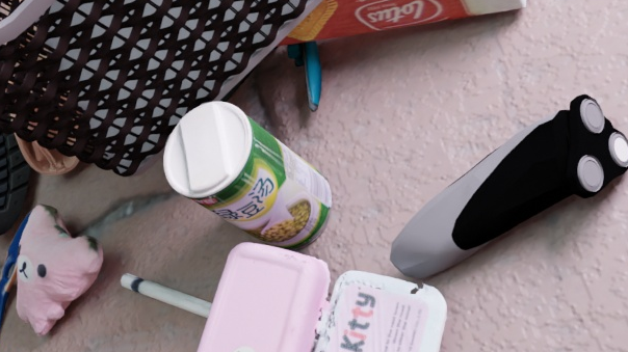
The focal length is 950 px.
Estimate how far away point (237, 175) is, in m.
0.623
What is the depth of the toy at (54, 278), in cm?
77.8
